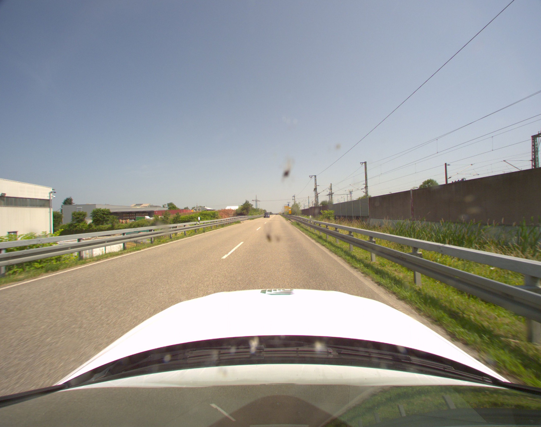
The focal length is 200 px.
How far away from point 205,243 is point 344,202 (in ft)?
79.3

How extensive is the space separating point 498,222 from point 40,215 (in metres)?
56.3

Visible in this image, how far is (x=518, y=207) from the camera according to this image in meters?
8.25

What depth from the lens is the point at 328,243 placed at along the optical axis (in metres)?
9.73

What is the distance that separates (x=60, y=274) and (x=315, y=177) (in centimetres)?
4821

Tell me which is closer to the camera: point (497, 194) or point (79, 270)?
point (79, 270)

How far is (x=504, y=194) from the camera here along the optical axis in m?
8.80

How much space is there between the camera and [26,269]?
5597 millimetres

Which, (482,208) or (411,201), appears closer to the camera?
(482,208)

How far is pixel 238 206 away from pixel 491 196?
183 ft

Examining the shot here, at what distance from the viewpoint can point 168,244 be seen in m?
10.6

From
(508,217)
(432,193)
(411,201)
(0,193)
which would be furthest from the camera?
(0,193)

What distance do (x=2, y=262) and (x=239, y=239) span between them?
8.64 metres

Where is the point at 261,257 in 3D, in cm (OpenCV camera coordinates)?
(-47, 157, 716)

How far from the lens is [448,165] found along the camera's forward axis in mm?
29939

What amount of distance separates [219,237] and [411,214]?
45.6 ft

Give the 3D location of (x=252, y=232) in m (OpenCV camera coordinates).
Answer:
(-1.82, 1.64, 16.58)

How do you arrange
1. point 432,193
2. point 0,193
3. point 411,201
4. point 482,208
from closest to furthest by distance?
point 482,208 < point 432,193 < point 411,201 < point 0,193

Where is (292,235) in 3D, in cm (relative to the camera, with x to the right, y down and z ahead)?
(132, 158, 1425)

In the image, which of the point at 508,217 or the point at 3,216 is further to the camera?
the point at 3,216

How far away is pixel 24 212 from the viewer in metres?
32.4

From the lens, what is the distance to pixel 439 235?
24.6 ft

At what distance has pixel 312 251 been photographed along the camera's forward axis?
807cm
